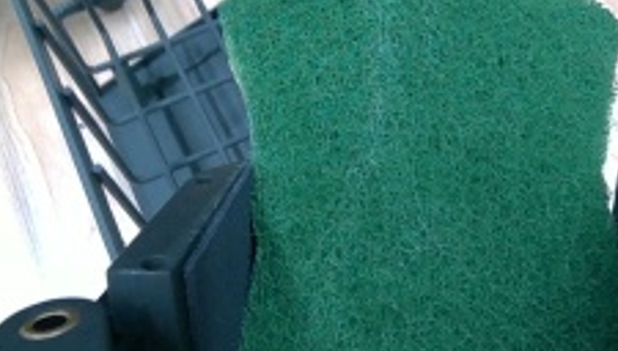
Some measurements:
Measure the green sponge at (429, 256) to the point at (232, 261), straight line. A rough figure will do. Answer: 0.03 metres.
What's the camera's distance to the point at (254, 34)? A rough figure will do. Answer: 0.10 metres.
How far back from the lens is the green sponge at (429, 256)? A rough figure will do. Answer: 0.08 metres.
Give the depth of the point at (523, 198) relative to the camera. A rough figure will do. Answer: 0.08 metres.
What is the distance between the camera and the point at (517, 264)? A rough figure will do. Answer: 0.08 metres.
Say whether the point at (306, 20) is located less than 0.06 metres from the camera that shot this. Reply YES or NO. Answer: NO.
